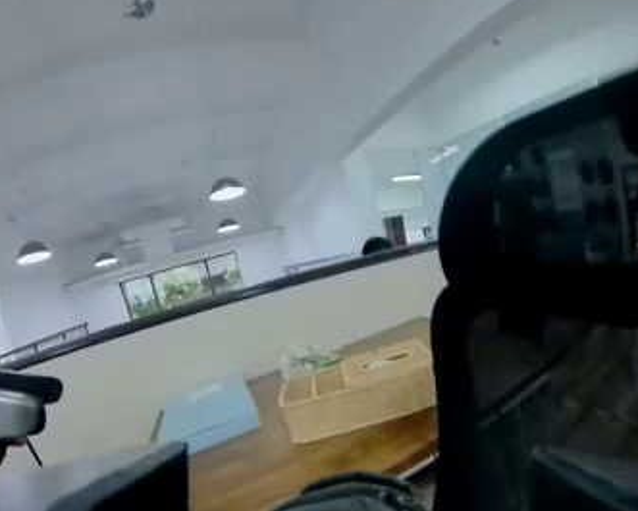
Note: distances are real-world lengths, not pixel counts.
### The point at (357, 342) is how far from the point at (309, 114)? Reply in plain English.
The straight-line distance between the point at (309, 114) and the point at (357, 342) is 3.415 m.

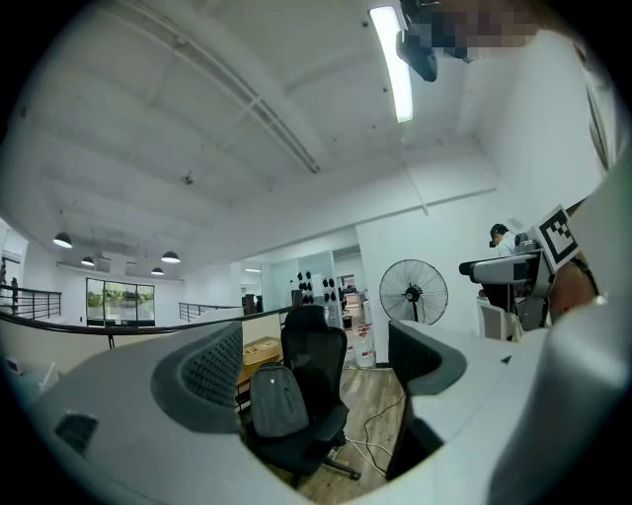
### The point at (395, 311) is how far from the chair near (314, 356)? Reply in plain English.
The straight-line distance between the chair near (314, 356) and the point at (395, 311) is 1.191 m.

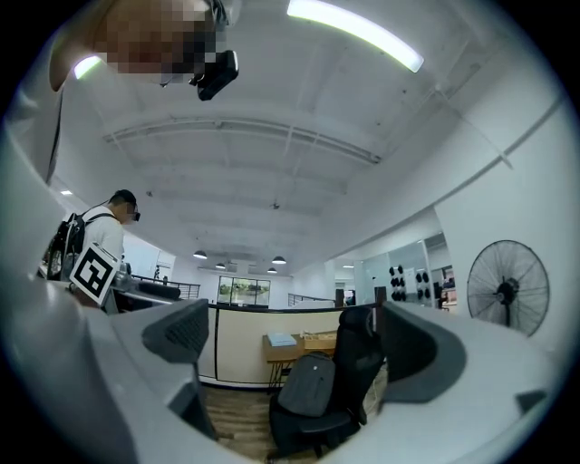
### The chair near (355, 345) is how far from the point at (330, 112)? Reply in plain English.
The straight-line distance between the point at (330, 112) and the chair near (355, 345) is 2.562 m.

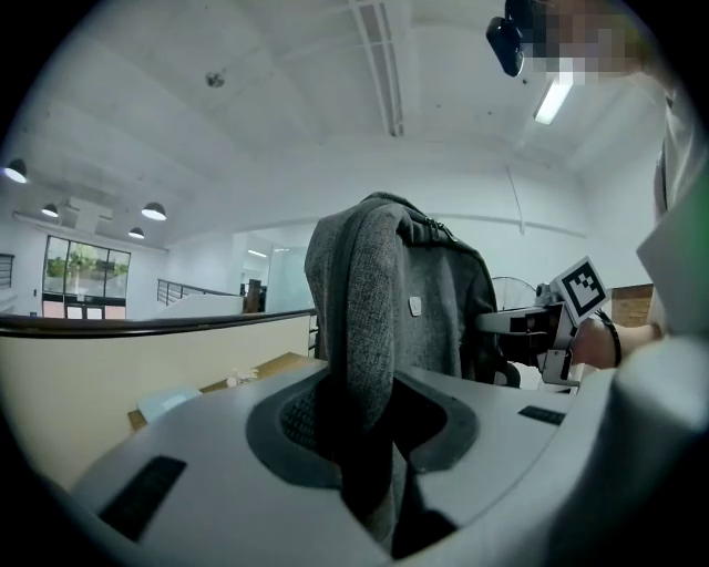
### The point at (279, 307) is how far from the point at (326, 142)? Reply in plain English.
The straight-line distance between the point at (326, 142) and the point at (279, 307) is 3.995 m.

